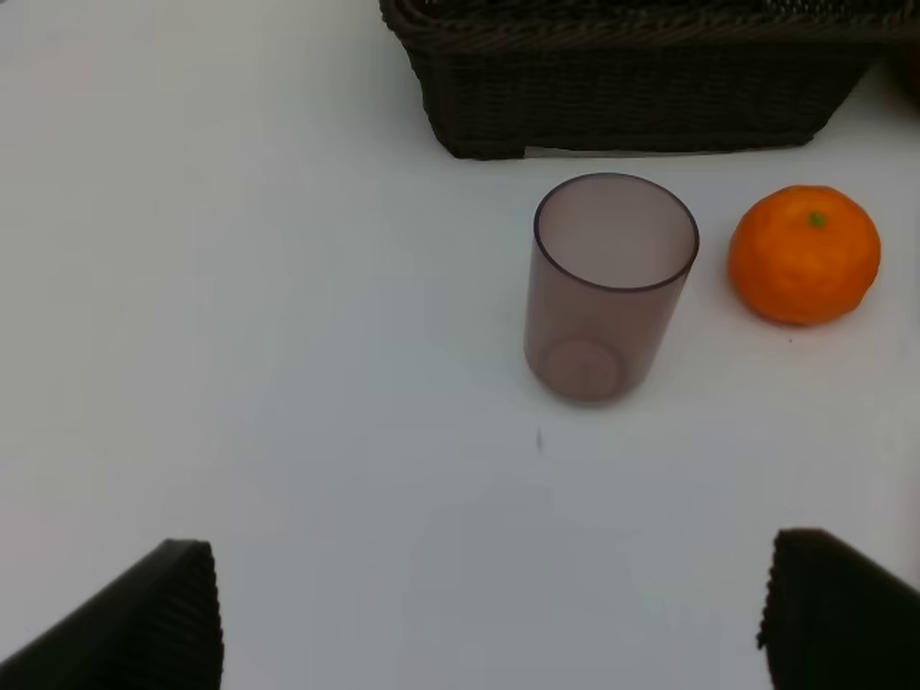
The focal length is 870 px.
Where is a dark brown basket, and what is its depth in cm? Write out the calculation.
Pixel: (633, 86)
Edges: (419, 80), (858, 80)
Span in the image = 858 - 419 = 439 px
Physical span ≈ 24.0 cm
Distance from the camera = focal length * physical span / span in the image = 870 * 24.0 / 439 = 47.6 cm
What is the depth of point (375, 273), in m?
0.479
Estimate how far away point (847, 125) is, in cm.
54.3
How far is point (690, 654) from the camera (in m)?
0.363
